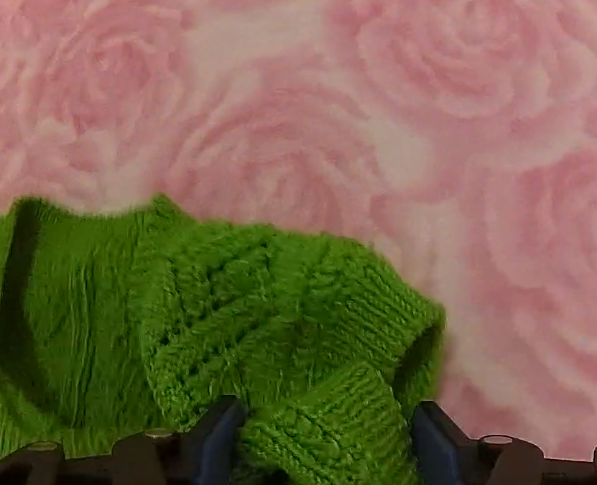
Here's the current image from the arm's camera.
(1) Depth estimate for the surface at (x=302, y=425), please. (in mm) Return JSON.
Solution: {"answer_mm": 118}
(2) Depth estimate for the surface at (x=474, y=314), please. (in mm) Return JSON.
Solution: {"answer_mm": 196}
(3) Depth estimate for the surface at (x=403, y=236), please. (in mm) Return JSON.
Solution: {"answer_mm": 215}
